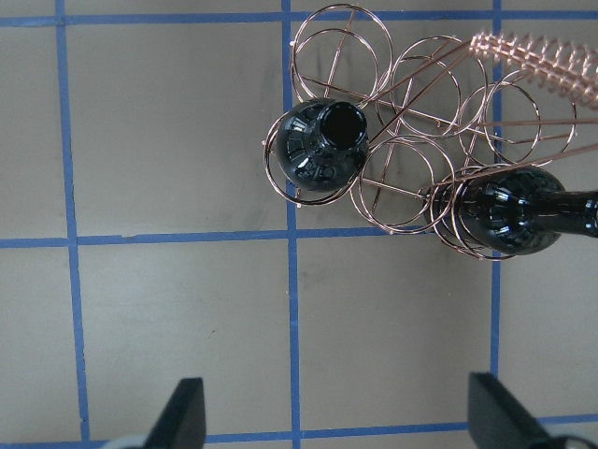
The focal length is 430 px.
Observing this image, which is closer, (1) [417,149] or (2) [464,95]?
(1) [417,149]

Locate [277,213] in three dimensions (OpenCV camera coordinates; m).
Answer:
(-0.030, -0.009, 0.487)

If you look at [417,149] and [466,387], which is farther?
[466,387]

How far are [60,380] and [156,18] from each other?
419mm

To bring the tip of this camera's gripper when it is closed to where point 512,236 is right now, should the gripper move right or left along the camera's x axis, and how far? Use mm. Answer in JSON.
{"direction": "right", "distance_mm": 145}

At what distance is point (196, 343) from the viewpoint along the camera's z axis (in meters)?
0.50

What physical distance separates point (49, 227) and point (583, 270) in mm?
615

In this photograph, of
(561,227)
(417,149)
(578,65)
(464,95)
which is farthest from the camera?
(464,95)

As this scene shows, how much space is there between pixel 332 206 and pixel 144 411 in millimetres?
322

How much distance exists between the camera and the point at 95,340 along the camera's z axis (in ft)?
1.61

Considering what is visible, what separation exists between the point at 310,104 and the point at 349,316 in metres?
0.27

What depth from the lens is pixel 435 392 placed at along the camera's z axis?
0.51 m

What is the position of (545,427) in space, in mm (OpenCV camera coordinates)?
(293, 250, 523)

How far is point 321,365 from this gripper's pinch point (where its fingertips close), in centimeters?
36.0

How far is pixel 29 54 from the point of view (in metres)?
0.46

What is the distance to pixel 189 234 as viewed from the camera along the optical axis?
0.48 m

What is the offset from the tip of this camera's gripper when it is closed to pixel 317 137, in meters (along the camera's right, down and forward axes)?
(-0.004, -0.108, 0.083)

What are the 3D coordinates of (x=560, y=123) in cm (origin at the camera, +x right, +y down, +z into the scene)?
(29.2, -11.3, 49.1)

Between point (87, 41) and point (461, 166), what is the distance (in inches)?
17.05

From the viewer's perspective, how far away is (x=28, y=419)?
19.47 inches

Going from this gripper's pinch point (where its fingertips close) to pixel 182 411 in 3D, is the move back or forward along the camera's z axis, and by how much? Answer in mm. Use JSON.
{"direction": "back", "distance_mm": 39}

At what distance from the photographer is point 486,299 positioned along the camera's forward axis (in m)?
0.51

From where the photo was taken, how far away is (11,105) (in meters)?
0.47

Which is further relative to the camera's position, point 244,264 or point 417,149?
point 244,264

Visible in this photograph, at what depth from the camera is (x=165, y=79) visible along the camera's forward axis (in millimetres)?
470

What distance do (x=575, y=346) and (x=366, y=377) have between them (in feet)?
0.83

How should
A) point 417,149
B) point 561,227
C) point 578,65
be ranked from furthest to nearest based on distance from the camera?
point 417,149 → point 561,227 → point 578,65
